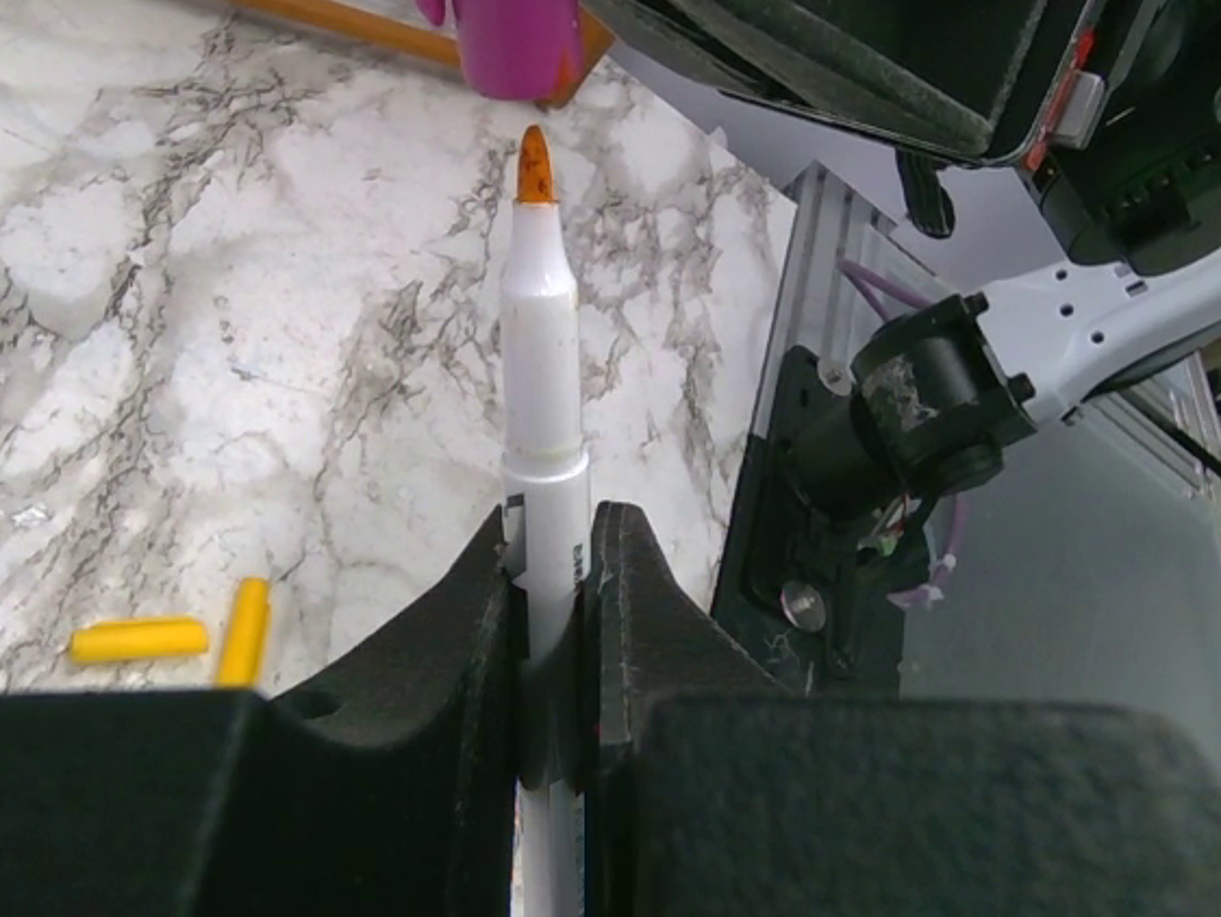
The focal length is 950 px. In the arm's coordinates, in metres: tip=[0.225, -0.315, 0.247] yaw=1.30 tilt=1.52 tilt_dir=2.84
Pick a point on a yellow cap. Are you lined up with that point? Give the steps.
Yellow cap: pixel (164, 635)
Where the gripper would land if lowered straight down: (206, 822)
Error right in the picture: about -0.030 m
Error up in the picture: about 0.055 m
Picture right, in the arm's axes = (cos(yaw), sin(yaw)) = (cos(1.30), sin(1.30)) = (0.267, 0.964)
Picture up, in the arm's axes = (-sin(yaw), cos(yaw)) = (-0.964, 0.267)
Move = error right * picture right + error up * picture up = -0.030 * (0.267, 0.964) + 0.055 * (-0.964, 0.267) = (-0.061, -0.014) m
Target = tip + move = (0.225, -0.315) + (-0.061, -0.014) = (0.164, -0.329) m
Distance to move = sqrt((-0.061)^2 + (-0.014)^2) = 0.063 m
Lined up (within 0.02 m)? 0.063 >= 0.02, so no
